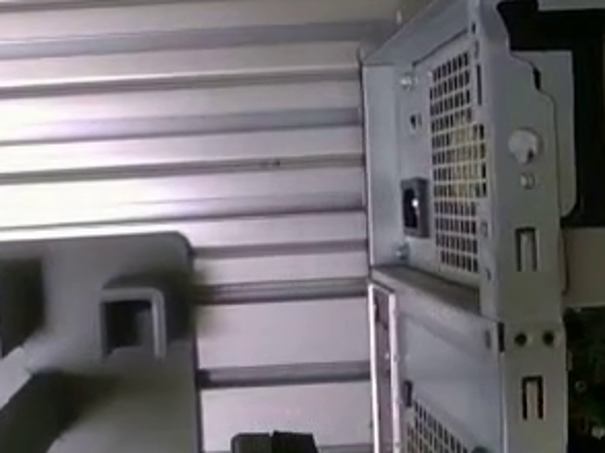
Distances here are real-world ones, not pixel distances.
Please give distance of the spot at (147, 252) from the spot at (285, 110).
They're about 9.1 centimeters apart.
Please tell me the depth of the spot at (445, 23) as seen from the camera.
It's 27.1 centimeters away.
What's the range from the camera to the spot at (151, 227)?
The spot at (151, 227) sits about 37.2 centimeters away.
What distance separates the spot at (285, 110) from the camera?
37.6 centimeters.
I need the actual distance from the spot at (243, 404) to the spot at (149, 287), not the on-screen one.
Just about 8.3 centimeters.
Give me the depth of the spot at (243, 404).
38.0 centimeters from the camera.
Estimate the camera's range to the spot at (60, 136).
Roughly 36.7 centimeters.
